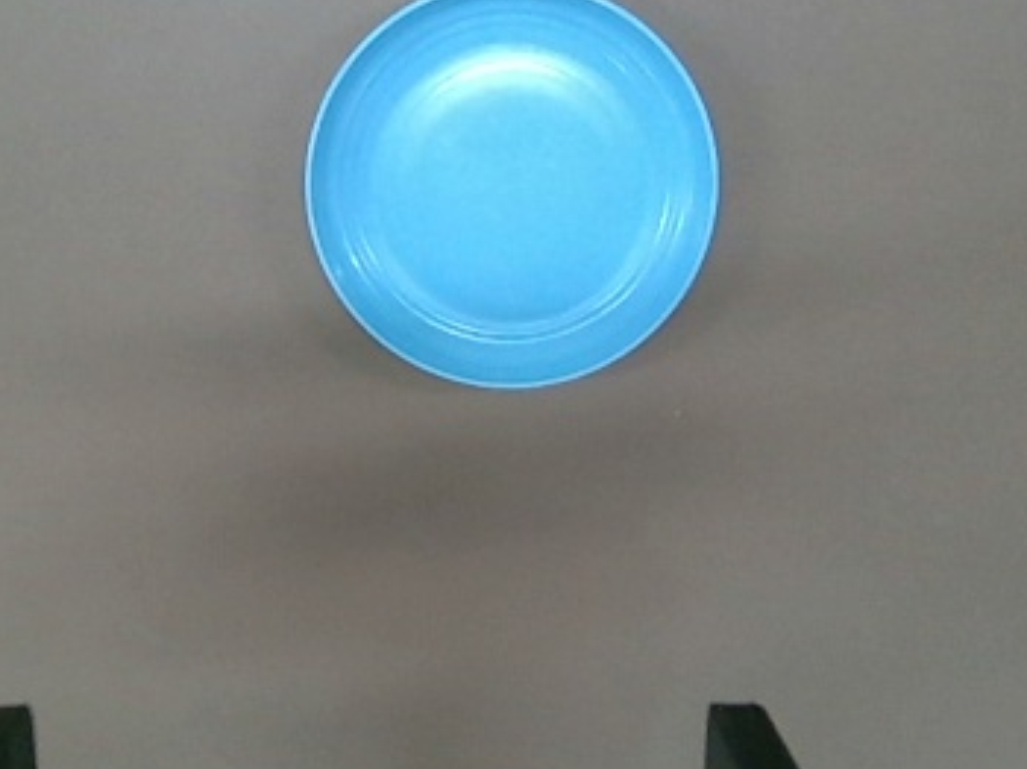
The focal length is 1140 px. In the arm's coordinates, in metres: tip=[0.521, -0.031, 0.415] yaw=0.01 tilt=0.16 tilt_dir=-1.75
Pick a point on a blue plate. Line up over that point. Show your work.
Blue plate: at (512, 154)
Where the gripper would land: (449, 221)
Error right in the picture ≈ 0.031 m
Error up in the picture ≈ 0.033 m
Picture right, in the arm's axes = (cos(yaw), sin(yaw)) = (cos(0.01), sin(0.01)) = (1.000, 0.010)
Picture up, in the arm's axes = (-sin(yaw), cos(yaw)) = (-0.010, 1.000)
Move = error right * picture right + error up * picture up = 0.031 * (1.000, 0.010) + 0.033 * (-0.010, 1.000) = (0.031, 0.033) m
Target = tip + move = (0.521, -0.031) + (0.031, 0.033) = (0.552, 0.002) m
Length of the move = sqrt(0.031^2 + 0.033^2) = 0.045 m
Lined up before the move (within 0.02 m)? 0.045 >= 0.02, so no
